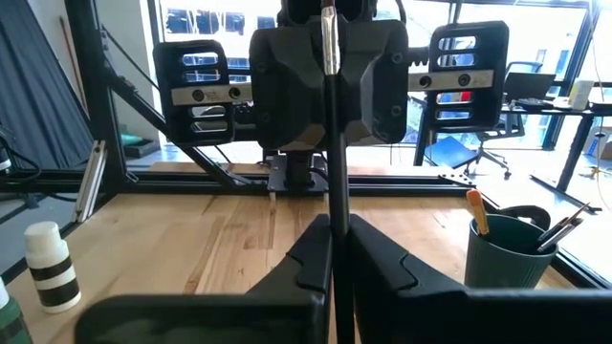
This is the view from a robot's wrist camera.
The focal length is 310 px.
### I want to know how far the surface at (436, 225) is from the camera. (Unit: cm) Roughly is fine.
The depth is 55 cm.

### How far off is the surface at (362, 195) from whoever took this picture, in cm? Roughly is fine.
Approximately 65 cm.

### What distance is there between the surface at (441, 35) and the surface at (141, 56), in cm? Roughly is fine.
Roughly 362 cm.

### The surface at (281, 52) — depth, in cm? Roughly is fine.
14 cm.

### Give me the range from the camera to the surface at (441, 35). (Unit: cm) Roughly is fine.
Looks like 16 cm.

